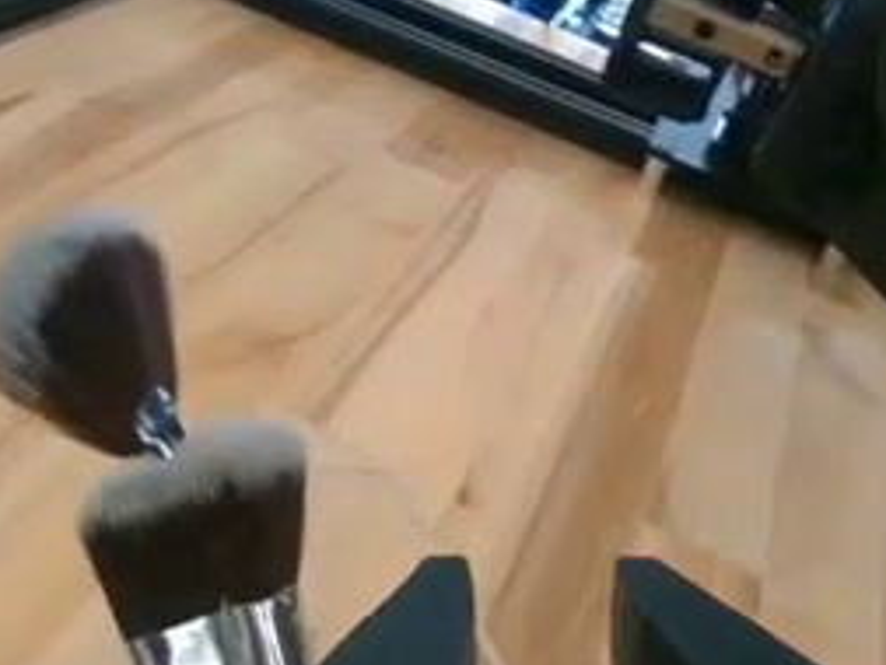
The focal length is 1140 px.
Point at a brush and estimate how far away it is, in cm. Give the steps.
Position in the image: (194, 516)
Endpoints: (120, 633), (301, 556)
Span in the image = sqrt((301 - 120)^2 + (633 - 556)^2) = 197 px
Actual span ≈ 3.0 cm
Distance from the camera = focal length * actual span / span in the image = 1140 * 3.0 / 197 = 17.4 cm
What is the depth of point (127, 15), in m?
0.597
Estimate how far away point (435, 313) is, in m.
0.459
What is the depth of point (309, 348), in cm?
41.4
